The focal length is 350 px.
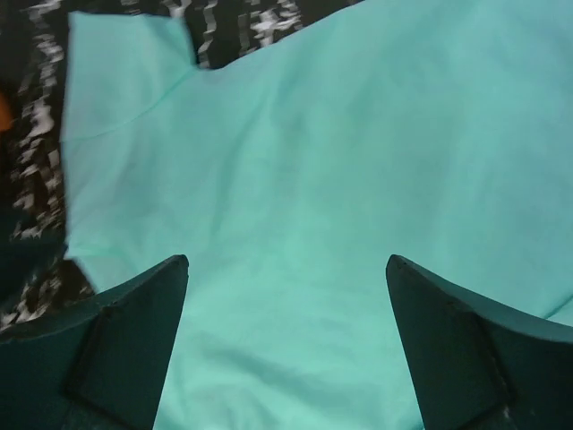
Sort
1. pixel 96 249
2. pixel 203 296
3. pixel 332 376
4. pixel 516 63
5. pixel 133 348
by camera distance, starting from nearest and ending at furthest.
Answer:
pixel 133 348 → pixel 516 63 → pixel 332 376 → pixel 203 296 → pixel 96 249

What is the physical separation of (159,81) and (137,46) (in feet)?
0.158

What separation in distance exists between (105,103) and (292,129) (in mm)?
218

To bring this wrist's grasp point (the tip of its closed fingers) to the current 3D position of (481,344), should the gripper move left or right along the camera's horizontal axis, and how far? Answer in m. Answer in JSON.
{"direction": "right", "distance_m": 0.045}

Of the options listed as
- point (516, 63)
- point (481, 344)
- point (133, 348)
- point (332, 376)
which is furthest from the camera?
point (332, 376)

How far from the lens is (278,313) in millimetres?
352

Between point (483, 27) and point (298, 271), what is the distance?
0.263 meters

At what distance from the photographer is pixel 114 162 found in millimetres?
387

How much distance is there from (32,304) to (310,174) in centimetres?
39.0

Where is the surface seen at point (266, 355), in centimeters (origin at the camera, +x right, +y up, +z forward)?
(-2.5, -14.1, 36.1)

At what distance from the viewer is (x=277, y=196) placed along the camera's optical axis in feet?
1.116

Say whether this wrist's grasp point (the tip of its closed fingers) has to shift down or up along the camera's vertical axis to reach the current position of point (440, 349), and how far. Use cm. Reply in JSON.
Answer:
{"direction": "down", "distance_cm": 1.8}

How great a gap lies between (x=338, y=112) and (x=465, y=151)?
114 millimetres

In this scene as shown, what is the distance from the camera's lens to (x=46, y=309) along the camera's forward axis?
433 mm

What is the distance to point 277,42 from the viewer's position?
12.96 inches

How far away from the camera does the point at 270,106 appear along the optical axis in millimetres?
335

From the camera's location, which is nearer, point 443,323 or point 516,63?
point 443,323

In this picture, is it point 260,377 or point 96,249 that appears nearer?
point 260,377

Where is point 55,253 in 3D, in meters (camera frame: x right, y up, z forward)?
(-0.284, -0.041, 0.421)

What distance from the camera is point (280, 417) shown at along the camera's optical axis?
1.194 feet

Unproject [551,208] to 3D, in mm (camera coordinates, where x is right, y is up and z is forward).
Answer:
(214, 9, 283)

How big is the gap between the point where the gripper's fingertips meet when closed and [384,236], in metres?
0.191

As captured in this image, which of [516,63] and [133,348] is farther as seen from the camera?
[516,63]

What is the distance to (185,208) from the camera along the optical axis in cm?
36.7

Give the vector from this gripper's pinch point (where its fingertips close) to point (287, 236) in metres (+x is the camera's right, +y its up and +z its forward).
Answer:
(0.000, 0.002, 0.192)

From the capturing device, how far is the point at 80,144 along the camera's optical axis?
1.305 feet

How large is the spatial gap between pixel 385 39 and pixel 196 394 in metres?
0.407
